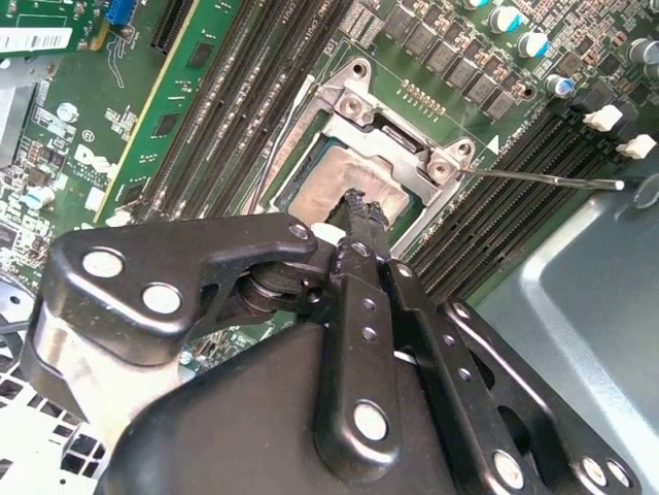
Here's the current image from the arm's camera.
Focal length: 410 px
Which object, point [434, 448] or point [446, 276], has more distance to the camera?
Point [446, 276] sits farther back.
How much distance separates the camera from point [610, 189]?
Somewhere near 183mm.
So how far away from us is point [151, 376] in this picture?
It's 65mm away.
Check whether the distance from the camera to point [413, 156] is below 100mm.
No
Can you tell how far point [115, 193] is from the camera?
I'd say 157mm.
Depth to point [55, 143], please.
Around 179mm.
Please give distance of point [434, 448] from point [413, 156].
Estimated: 126mm.
